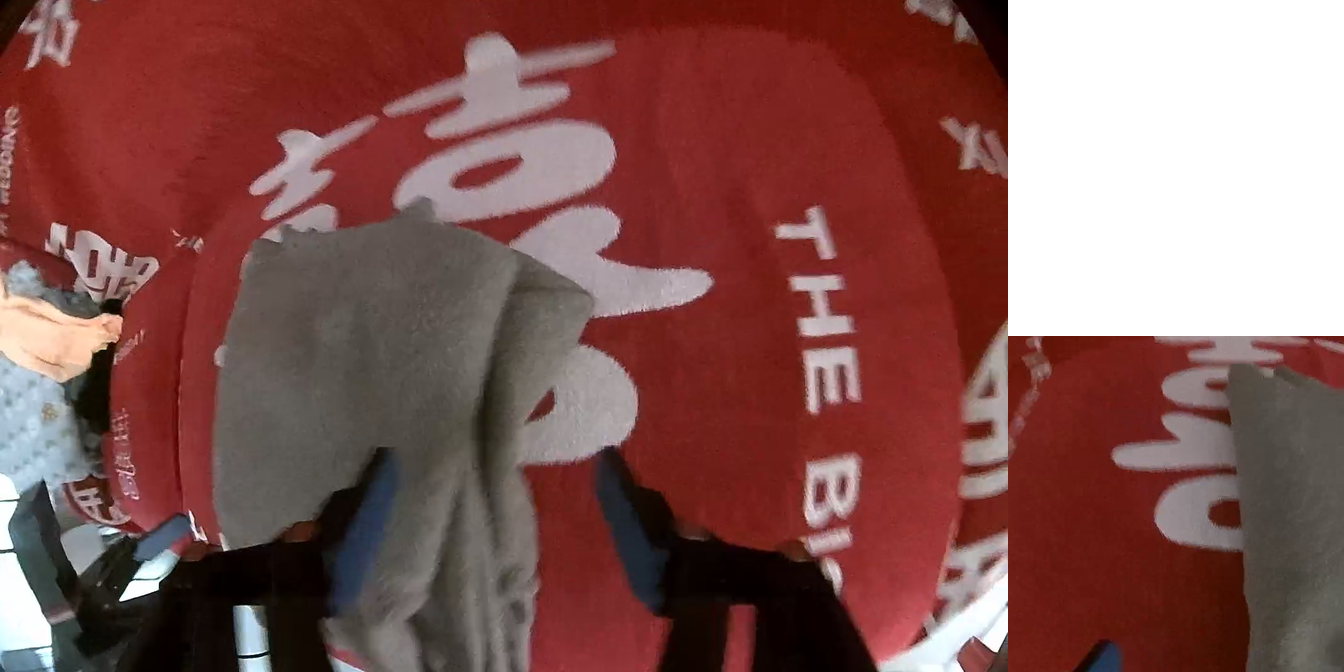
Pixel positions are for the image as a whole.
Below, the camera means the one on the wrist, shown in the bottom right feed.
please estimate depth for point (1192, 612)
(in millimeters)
Around 191 millimeters.
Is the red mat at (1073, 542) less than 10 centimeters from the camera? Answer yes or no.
No.
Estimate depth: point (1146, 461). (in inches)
Around 9.7 inches.
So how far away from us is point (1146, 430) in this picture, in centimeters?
Around 26.1 centimeters.
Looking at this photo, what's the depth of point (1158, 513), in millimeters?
Around 223 millimeters.
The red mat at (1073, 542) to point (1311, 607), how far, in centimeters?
Around 18.8 centimeters.
